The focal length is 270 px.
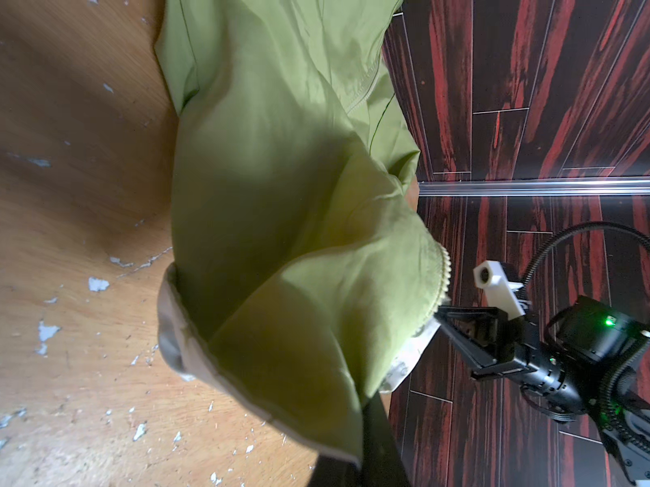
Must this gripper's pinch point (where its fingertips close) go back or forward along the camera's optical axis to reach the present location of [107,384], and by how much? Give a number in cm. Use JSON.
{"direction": "forward", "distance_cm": 6.5}

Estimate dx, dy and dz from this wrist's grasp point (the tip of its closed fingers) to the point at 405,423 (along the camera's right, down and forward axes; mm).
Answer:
(203, 390, 600)

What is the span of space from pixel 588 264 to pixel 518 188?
257 mm

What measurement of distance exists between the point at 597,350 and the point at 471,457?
0.512 meters

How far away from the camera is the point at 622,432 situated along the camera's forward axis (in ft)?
0.755

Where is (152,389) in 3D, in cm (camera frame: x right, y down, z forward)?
(-10.3, 8.3, 17.7)

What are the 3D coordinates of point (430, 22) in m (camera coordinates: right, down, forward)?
(0.182, -0.354, 0.455)

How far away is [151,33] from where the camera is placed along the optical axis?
16.8 cm

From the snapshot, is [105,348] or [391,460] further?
[105,348]

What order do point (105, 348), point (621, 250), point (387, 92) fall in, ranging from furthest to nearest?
point (621, 250)
point (387, 92)
point (105, 348)

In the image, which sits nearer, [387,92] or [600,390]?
[600,390]

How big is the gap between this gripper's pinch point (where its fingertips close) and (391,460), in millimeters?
30

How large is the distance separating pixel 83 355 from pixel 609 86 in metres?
0.773

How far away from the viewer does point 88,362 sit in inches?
5.93

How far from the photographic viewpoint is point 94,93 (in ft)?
0.487

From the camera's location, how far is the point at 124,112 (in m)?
0.159

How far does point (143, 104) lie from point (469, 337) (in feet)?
1.120

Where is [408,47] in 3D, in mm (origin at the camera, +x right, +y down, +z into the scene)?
(160, -344, 504)

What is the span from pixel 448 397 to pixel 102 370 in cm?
73.9

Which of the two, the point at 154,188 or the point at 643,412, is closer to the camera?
the point at 154,188

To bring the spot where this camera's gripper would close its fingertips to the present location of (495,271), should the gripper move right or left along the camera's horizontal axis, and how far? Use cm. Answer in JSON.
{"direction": "right", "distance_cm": 21.6}

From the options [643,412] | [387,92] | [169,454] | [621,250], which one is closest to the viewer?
[169,454]

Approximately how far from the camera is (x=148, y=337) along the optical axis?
0.174 m

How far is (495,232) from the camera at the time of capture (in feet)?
2.462

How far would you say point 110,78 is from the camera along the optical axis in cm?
15.3

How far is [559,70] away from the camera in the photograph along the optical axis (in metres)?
0.449

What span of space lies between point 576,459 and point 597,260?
43.3 centimetres
